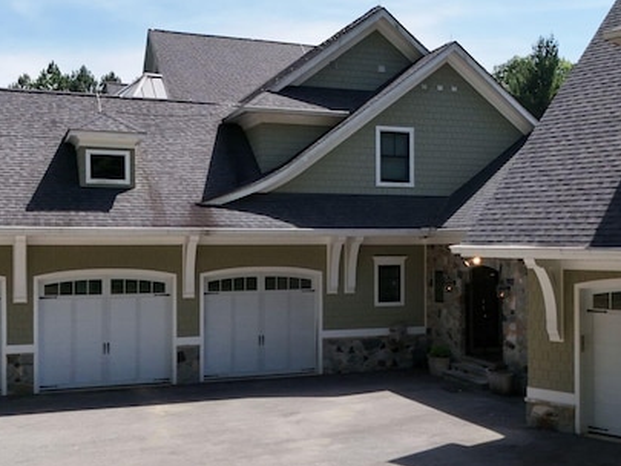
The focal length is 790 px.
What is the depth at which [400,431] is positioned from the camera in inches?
493

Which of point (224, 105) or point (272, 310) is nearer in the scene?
point (272, 310)

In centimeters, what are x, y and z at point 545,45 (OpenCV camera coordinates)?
(1499, -1201, 4976)

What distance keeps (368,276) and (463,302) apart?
7.83 feet

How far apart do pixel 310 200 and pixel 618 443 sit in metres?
9.24

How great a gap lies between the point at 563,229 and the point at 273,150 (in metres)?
9.55

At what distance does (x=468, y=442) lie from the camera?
38.2ft

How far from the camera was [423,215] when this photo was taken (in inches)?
731

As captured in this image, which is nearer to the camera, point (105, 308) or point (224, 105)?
point (105, 308)

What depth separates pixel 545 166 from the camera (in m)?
12.6

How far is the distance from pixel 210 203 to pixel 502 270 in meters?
6.44

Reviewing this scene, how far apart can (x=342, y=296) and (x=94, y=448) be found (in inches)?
311

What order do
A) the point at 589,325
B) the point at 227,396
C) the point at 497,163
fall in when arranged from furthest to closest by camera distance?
the point at 497,163 → the point at 227,396 → the point at 589,325

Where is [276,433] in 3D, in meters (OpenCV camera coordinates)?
(-0.54, 3.21, 12.62)

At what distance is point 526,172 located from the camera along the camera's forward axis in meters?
12.8

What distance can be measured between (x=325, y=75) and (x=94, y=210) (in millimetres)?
7440

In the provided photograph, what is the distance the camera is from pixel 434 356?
1778cm

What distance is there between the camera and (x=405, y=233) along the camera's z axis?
17.6 meters

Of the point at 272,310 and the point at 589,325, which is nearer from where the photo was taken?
the point at 589,325

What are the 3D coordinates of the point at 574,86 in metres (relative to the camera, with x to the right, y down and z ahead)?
(4.68, -2.60, 13.78)

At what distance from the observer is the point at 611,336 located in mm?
11557

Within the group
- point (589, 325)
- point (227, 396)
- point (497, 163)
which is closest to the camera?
point (589, 325)

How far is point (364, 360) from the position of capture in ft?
61.2
